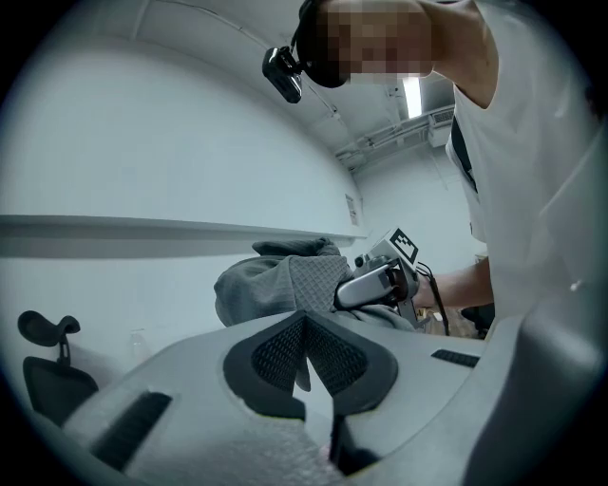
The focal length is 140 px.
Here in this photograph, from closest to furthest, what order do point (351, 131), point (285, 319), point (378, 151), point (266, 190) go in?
point (285, 319) < point (266, 190) < point (351, 131) < point (378, 151)

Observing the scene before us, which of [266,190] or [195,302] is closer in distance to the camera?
[195,302]

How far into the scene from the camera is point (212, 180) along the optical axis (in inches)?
26.88

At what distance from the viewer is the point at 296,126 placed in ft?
4.85

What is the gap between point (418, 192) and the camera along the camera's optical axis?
6.266ft

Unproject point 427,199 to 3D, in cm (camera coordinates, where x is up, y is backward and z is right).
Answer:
(69.7, -183.6, 204.4)

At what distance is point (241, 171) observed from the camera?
0.84 meters

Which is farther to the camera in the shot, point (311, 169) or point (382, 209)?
point (382, 209)

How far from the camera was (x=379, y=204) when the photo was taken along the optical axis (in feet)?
7.69

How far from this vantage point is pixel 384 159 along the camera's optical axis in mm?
2189

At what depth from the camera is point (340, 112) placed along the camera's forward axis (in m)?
1.44

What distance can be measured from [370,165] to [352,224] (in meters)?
1.34

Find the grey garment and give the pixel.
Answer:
[275,286]

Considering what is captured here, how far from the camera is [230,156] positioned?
2.573 feet

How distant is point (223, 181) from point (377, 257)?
85.5 cm

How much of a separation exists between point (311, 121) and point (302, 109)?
21.2cm

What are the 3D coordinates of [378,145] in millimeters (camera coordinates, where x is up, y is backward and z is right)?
(1555, -1878, 1248)

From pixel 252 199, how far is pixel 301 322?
0.90 m
